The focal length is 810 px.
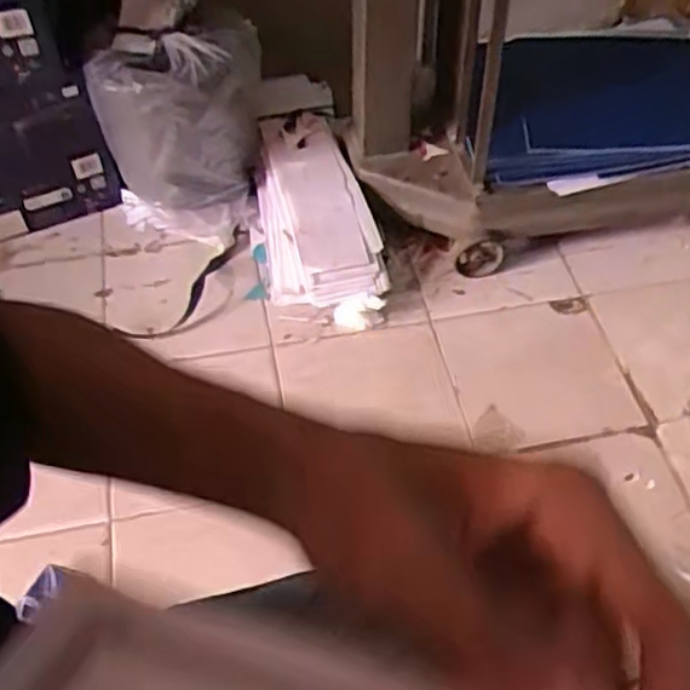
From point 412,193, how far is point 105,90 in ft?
1.985

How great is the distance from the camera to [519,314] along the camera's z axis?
5.276 feet

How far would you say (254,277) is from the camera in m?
1.600

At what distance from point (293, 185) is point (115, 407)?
134.9cm

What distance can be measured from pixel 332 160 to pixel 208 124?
283 millimetres

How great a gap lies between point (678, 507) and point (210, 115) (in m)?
1.059

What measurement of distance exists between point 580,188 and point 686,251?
302 mm

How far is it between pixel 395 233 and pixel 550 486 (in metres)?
1.490

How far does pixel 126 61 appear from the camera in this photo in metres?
1.480

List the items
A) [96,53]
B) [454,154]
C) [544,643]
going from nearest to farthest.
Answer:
1. [544,643]
2. [96,53]
3. [454,154]

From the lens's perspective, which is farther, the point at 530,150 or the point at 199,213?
the point at 199,213

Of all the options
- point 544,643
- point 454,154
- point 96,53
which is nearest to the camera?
point 544,643

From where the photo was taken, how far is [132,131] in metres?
1.565

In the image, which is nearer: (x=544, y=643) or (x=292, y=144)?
(x=544, y=643)

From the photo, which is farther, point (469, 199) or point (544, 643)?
point (469, 199)

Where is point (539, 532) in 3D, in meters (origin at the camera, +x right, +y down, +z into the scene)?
(0.049, 0.048, 0.207)

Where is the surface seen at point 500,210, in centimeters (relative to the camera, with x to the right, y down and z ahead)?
(29.7, -25.8, 156.3)

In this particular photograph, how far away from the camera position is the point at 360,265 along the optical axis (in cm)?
155.7

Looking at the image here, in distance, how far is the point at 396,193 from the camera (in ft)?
5.347

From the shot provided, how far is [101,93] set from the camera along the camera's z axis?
1501 mm

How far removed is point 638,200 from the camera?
1.598 meters

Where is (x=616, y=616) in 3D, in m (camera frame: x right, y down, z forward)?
(0.066, 0.066, 0.199)

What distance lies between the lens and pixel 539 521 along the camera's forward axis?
0.208 m
